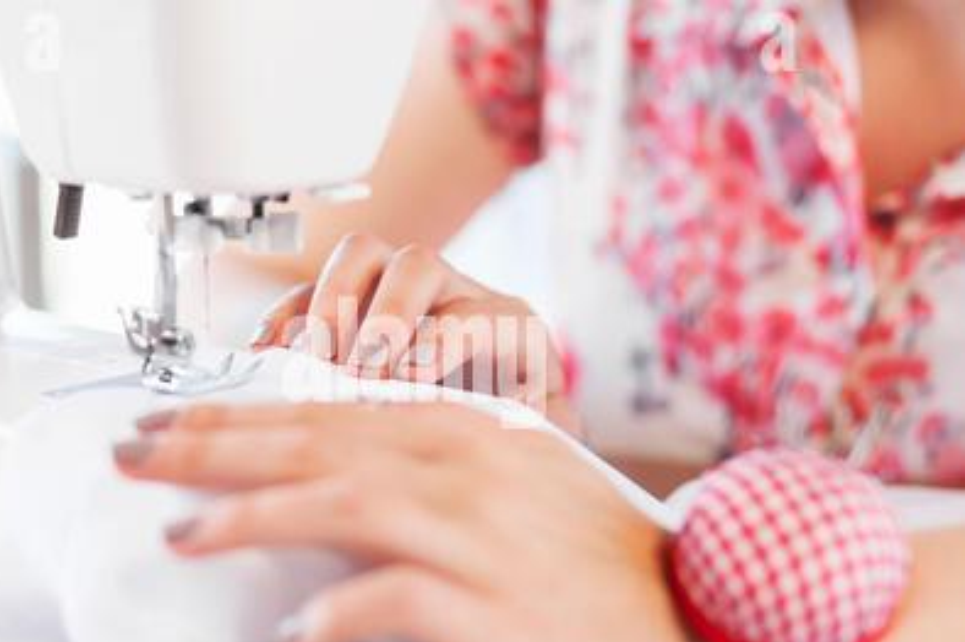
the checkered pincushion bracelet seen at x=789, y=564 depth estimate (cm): 63.1
